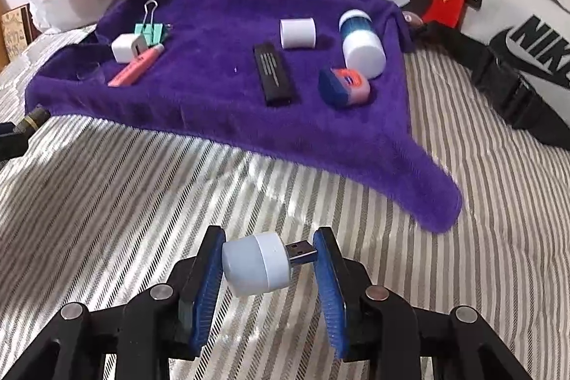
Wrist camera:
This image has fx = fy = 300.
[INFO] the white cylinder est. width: 3.4 cm
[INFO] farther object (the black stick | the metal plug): the black stick
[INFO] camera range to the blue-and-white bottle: 23.0 cm
